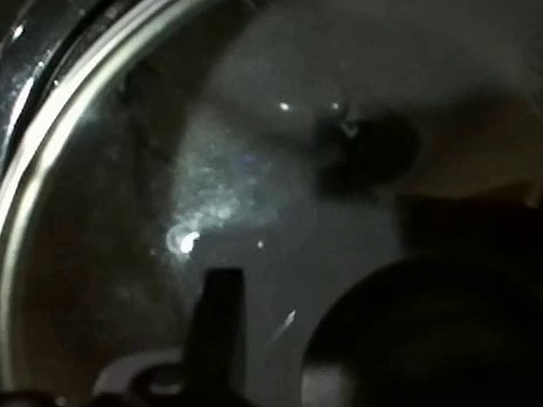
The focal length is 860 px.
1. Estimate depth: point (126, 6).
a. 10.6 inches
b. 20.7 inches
a.
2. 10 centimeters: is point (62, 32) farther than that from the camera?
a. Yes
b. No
a.
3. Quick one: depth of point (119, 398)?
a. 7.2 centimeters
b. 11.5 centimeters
b.
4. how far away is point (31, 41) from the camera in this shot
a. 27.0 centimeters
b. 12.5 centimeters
a.
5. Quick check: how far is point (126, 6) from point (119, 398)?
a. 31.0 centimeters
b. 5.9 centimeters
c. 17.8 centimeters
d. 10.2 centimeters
c.
